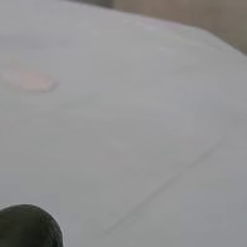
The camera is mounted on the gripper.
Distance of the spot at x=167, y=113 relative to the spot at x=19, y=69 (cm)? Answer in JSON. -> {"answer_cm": 14.4}
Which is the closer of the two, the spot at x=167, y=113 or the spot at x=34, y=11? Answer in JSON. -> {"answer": "spot at x=167, y=113"}
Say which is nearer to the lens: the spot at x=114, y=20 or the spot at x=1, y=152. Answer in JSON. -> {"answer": "spot at x=1, y=152"}
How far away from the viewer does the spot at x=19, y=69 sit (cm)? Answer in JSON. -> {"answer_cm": 49.3}
